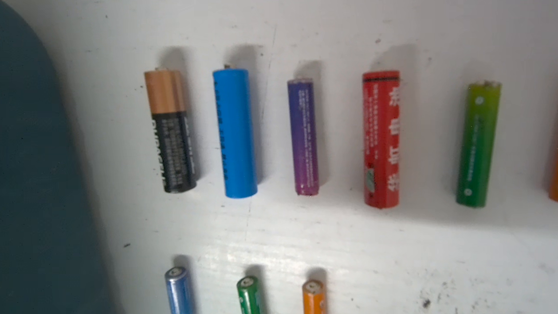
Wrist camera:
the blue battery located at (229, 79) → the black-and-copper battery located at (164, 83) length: 2.8cm
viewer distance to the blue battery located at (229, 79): 11.3cm
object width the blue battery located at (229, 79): 1.3cm
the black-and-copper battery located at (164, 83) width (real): 1.4cm
